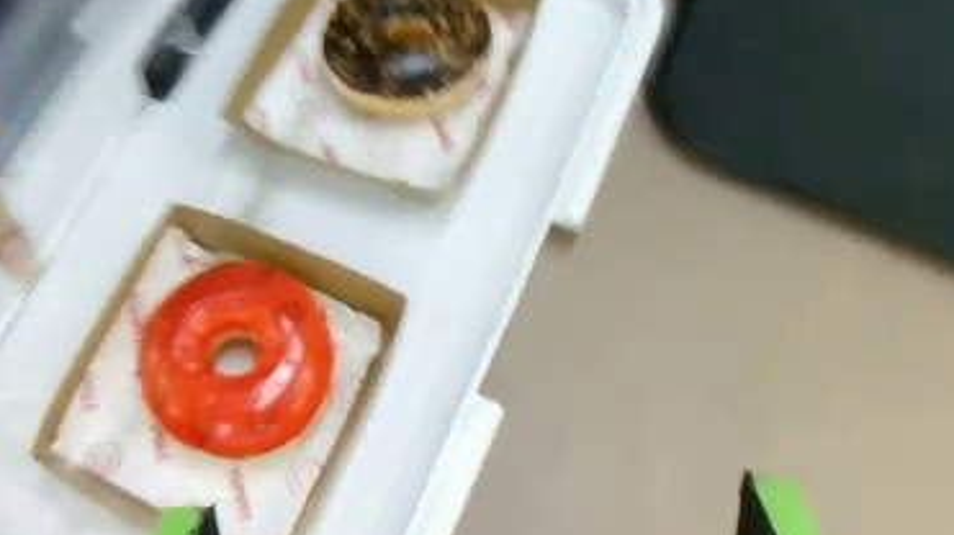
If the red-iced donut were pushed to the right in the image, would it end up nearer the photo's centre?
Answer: yes
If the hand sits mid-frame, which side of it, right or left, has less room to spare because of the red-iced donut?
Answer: left
